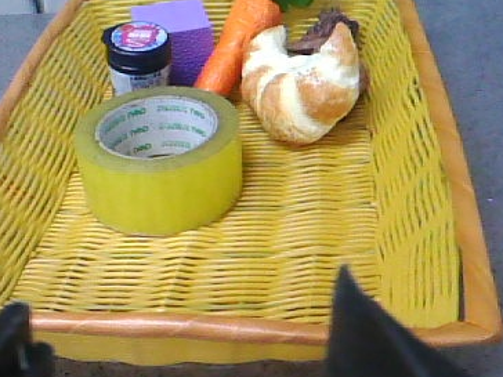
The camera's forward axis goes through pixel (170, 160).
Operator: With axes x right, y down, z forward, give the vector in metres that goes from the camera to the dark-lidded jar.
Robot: (-0.022, -0.082, 0.486)
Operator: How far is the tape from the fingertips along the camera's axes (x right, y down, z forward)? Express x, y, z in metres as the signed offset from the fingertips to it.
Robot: (0.008, -0.029, 0.292)
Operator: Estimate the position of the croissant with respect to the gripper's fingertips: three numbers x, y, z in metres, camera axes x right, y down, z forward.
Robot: (0.087, -0.078, 0.356)
